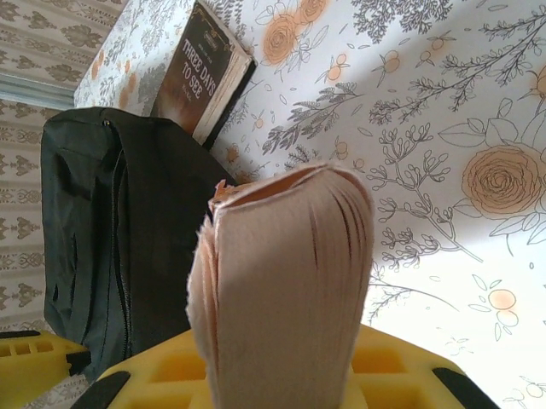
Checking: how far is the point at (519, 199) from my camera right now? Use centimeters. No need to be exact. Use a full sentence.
The distance between the lens and the point at (519, 199) is 18 cm.
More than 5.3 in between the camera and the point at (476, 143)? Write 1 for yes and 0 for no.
1
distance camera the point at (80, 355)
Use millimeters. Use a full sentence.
Relative to the camera, the point at (80, 355) sits at a depth of 235 mm.
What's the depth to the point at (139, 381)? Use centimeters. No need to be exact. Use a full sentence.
Looking through the camera, the point at (139, 381) is about 6 cm away.
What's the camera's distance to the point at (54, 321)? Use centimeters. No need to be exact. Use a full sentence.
Relative to the camera, the point at (54, 321) sits at a depth of 46 cm.
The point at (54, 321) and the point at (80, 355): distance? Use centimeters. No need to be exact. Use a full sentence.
The distance from the point at (54, 321) to the point at (80, 355) is 28 cm.
